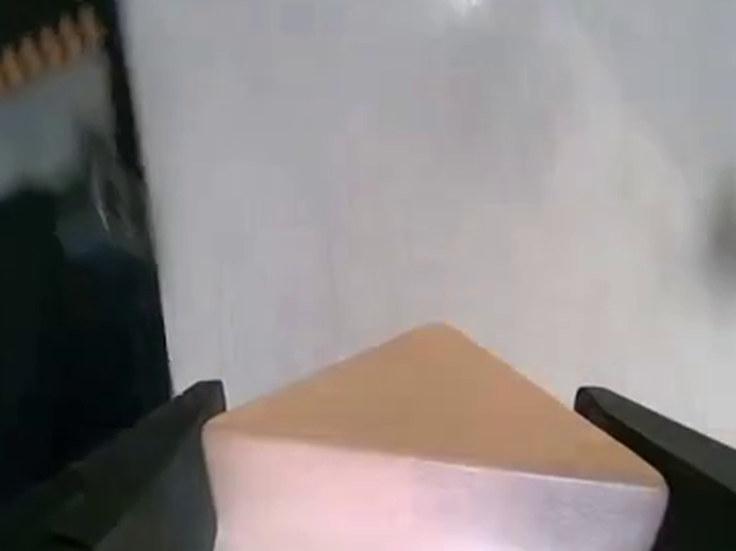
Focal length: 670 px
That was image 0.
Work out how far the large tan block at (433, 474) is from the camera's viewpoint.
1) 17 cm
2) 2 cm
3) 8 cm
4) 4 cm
3)
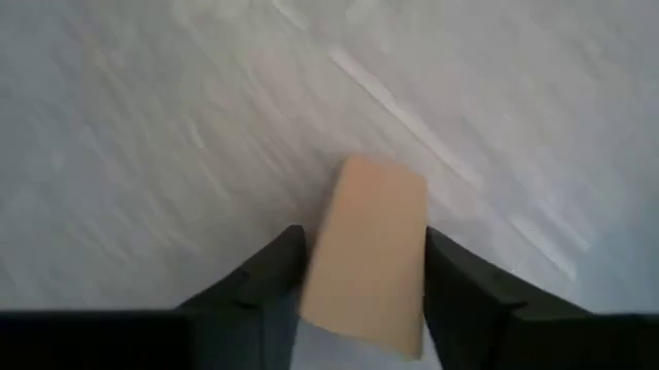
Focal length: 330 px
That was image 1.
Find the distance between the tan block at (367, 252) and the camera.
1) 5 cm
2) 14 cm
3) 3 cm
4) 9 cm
4)
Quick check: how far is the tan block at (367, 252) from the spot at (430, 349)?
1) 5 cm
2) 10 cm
1)
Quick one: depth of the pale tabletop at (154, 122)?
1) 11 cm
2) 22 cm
1)
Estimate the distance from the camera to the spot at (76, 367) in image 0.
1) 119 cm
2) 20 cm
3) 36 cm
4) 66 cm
3)
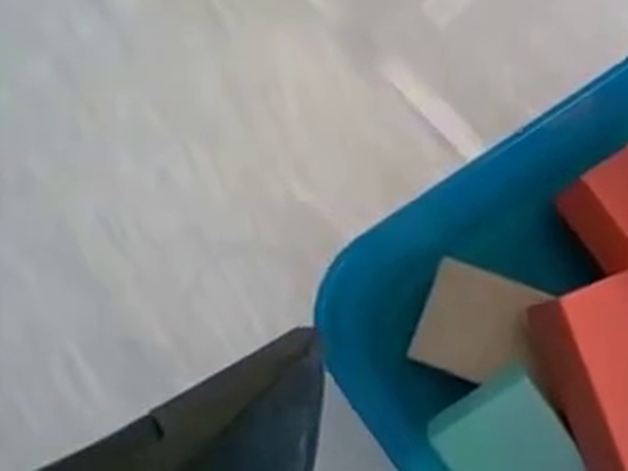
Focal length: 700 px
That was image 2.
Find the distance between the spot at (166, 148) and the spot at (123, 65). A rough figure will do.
3 cm.
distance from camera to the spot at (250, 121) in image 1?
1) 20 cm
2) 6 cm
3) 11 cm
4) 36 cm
3)
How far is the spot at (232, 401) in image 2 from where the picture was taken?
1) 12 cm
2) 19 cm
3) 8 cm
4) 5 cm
3)
